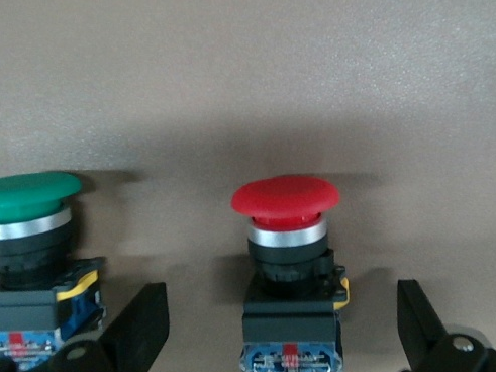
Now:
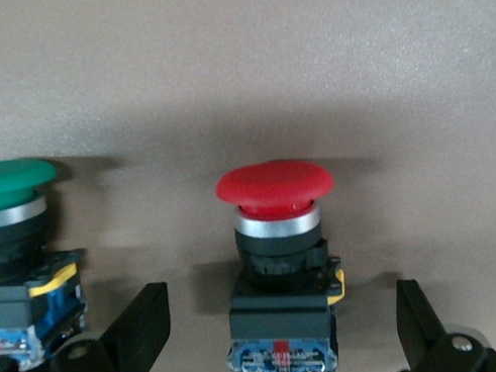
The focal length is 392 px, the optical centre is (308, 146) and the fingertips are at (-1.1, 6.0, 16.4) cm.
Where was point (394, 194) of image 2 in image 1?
[395, 207]
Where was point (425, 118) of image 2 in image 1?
[424, 137]
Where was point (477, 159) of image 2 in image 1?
[472, 175]
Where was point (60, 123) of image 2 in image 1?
[84, 139]
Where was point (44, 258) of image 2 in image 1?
[68, 265]
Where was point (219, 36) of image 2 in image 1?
[234, 60]
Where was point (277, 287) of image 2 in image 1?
[287, 293]
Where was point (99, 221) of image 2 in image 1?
[118, 231]
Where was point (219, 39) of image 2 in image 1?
[234, 63]
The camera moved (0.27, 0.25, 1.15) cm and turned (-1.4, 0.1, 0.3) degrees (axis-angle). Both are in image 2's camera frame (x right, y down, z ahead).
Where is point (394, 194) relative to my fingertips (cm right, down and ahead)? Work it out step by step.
In image 1: (395, 207)
Lens distortion: small
Without the rotation = (395, 207) rotated by (1.4, -0.1, -0.3) degrees = (394, 197)
Shift in y = 197 - 194 = 3 px, too small to triangulate
Depth ≈ 15.1 cm
Right of the camera = (x - centre x) * depth / focal length = (394 - 308) * 15.1 / 392 = 3.3 cm
Down from the camera = (y - centre y) * depth / focal length = (194 - 146) * 15.1 / 392 = 1.8 cm
From the fingertips = (right, down, depth) - fingertips = (3.3, 1.8, 15.1) - (-1.1, 6.0, 16.4) = (4.4, -4.2, -1.3) cm
Would the fingertips close on that exact spot? no
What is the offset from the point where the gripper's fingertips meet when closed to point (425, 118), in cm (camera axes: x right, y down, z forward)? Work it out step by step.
In image 1: (424, 137)
Lens distortion: small
Without the rotation = (424, 137) rotated by (1.4, -0.1, -0.3) degrees = (423, 127)
Shift in y = 127 - 118 = 9 px, too small to triangulate
Depth ≈ 14.6 cm
Right of the camera = (x - centre x) * depth / focal length = (425 - 308) * 14.6 / 392 = 4.4 cm
Down from the camera = (y - centre y) * depth / focal length = (118 - 146) * 14.6 / 392 = -1.0 cm
From the fingertips = (right, down, depth) - fingertips = (4.4, -1.0, 14.6) - (-1.1, 6.0, 16.4) = (5.5, -7.0, -1.8) cm
Would the fingertips close on that exact spot? no
